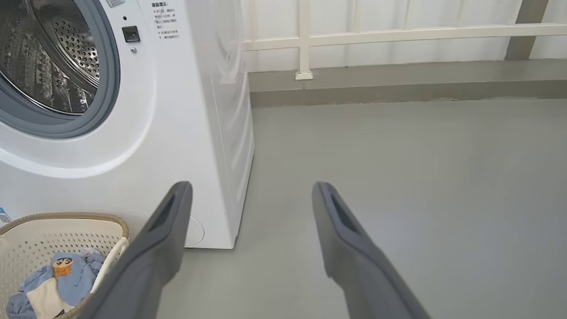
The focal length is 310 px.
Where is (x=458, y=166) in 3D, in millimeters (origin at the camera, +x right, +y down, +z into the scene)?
(454, 17, 866)

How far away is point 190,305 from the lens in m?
0.55

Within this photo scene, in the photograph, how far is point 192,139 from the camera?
0.47m

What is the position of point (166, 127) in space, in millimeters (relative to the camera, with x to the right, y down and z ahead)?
(-180, -48, 456)

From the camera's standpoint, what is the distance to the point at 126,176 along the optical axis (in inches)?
20.33

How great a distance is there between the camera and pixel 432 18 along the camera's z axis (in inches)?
44.92

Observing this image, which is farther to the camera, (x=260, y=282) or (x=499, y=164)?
(x=499, y=164)

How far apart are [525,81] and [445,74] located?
0.24 metres

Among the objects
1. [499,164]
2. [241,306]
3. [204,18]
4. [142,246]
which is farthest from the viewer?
[499,164]

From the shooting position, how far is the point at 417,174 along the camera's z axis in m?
0.84

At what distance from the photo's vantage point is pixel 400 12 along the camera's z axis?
3.727 ft

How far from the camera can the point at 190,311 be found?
540 millimetres

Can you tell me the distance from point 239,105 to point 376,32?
715 mm

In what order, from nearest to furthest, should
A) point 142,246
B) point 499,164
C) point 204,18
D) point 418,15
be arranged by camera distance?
1. point 142,246
2. point 204,18
3. point 499,164
4. point 418,15

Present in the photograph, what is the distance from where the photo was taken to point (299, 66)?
4.070 ft

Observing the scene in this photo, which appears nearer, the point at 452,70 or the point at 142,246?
the point at 142,246

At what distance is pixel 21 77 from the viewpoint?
20.64 inches

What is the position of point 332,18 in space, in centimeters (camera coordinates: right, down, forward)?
(18.4, -52.6, 115.9)

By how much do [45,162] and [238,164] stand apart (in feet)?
1.24

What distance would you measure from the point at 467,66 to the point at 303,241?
1.06m

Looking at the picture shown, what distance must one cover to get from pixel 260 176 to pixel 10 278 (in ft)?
1.93

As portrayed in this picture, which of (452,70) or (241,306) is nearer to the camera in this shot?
(241,306)

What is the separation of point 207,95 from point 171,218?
0.38 meters
